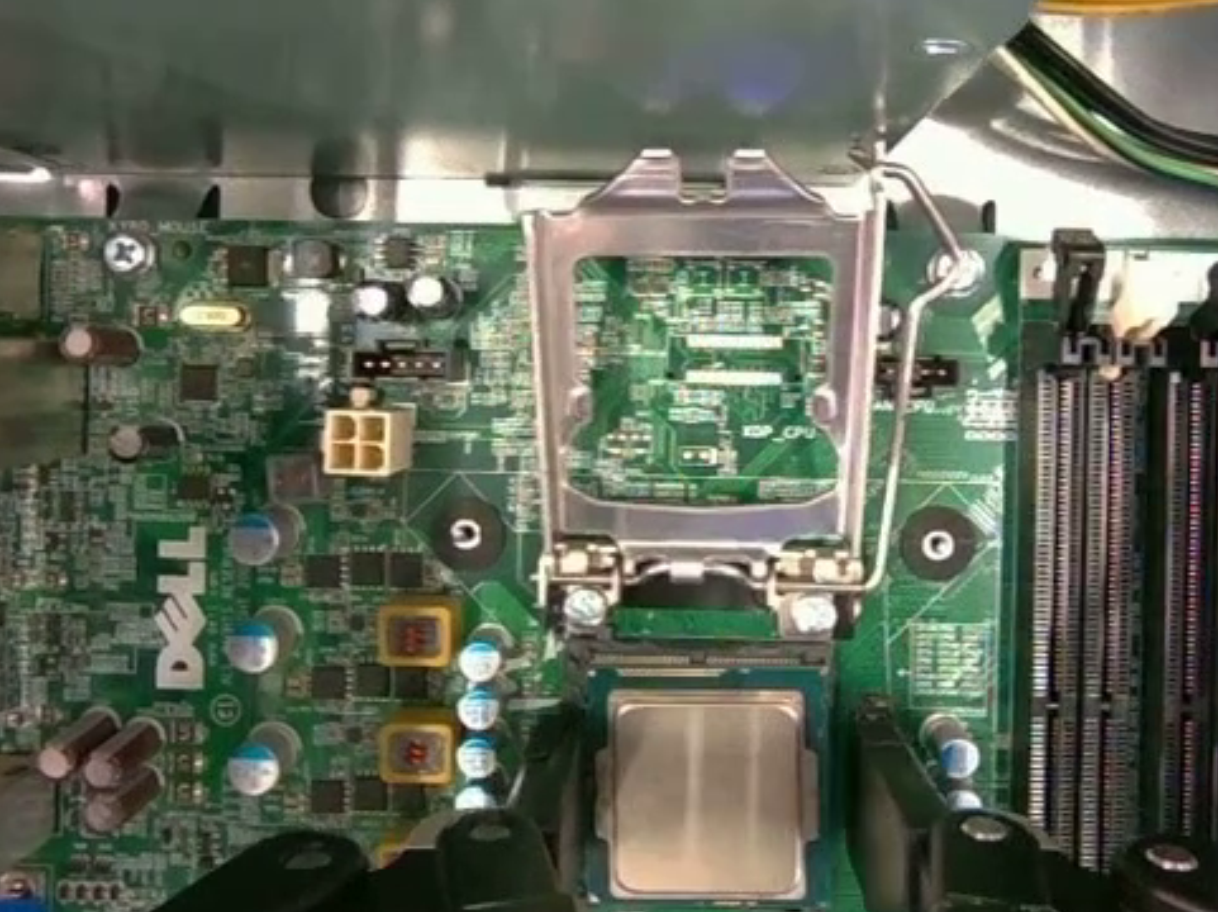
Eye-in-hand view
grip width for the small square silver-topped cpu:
3.4 cm
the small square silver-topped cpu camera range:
15.3 cm
